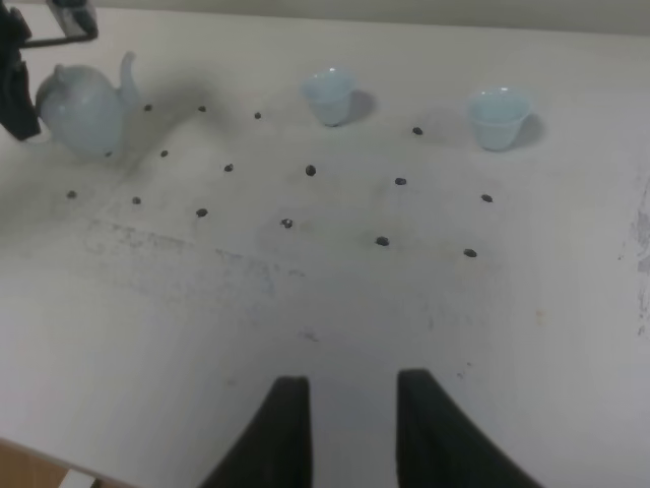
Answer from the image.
Query: Looking at this photo, what's the depth of pixel [249, 236]? Tell me briefly.
Result: Pixel [249, 236] sits 54.4 centimeters from the camera.
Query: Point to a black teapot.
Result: The camera can't see the black teapot from here.
Query: Give the pixel coordinates of the teapot.
Result: [86, 110]
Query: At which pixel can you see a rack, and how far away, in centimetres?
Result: I can't tell, because I don't see any rack.
